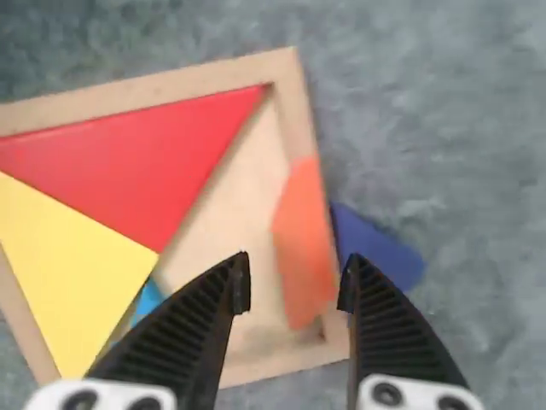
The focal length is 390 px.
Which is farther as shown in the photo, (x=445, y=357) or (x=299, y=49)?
(x=299, y=49)

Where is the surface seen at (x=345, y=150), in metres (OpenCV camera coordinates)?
(0.030, -0.019, 0.151)

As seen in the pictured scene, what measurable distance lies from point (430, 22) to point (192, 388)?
0.141 m

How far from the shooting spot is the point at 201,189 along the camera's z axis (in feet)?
0.472

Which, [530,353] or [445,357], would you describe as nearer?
[445,357]

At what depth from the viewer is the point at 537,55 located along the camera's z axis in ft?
0.485

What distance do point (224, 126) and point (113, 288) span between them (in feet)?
0.245

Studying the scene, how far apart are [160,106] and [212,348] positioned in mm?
82

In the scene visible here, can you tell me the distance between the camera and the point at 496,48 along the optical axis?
0.146m

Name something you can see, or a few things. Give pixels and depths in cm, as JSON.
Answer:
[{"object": "tray", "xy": [171, 81], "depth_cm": 13.1}]

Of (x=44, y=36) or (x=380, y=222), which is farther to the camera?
(x=380, y=222)

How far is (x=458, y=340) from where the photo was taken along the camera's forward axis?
180 mm

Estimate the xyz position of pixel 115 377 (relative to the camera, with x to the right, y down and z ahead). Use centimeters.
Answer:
(-3.1, 3.5, 7.8)

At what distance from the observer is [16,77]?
13.2 cm

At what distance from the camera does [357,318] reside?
0.318 feet

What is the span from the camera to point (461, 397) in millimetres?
75

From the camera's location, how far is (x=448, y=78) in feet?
0.482

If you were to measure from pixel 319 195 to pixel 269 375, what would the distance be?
3.40 inches
